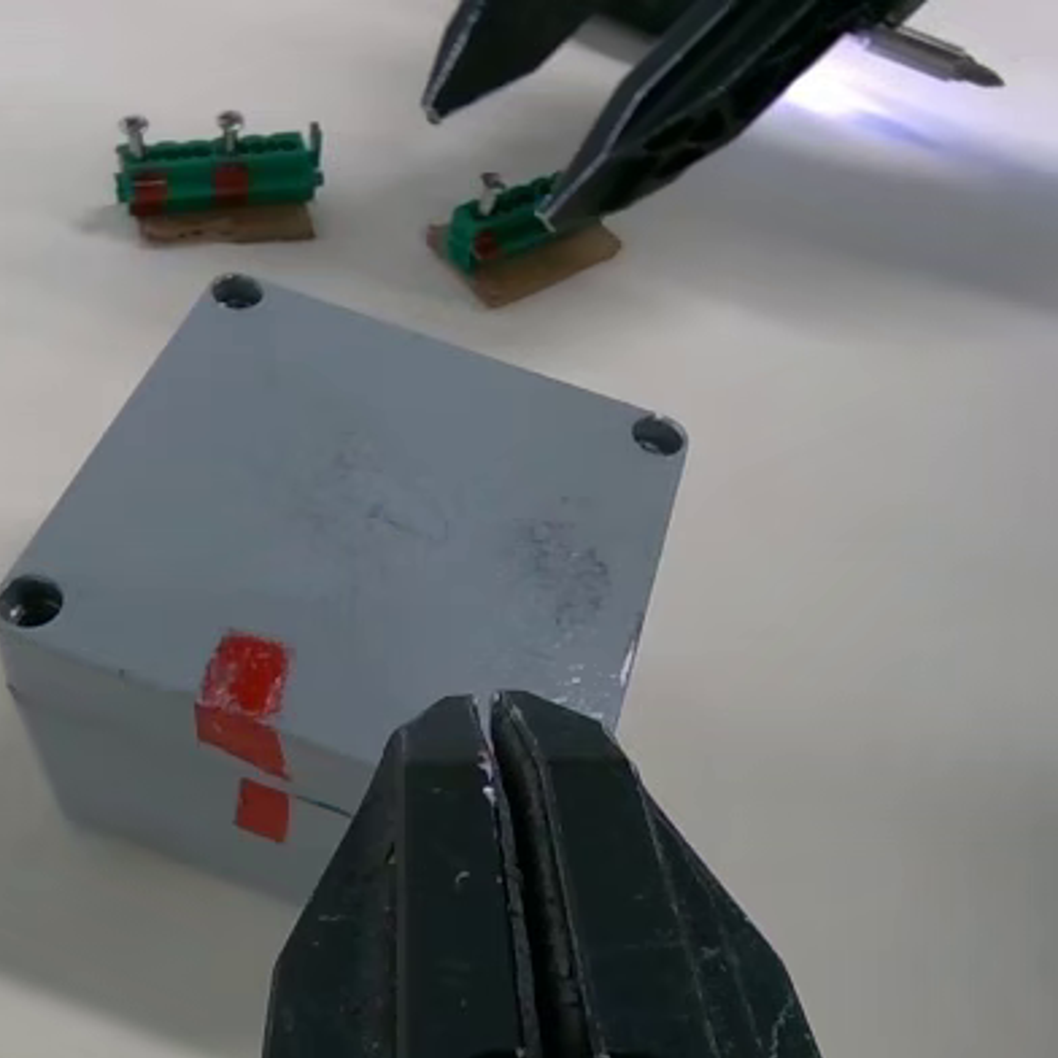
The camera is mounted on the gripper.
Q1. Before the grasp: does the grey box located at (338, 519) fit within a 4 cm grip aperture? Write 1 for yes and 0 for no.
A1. 0

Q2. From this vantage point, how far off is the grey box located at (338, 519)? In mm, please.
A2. Roughly 138 mm.

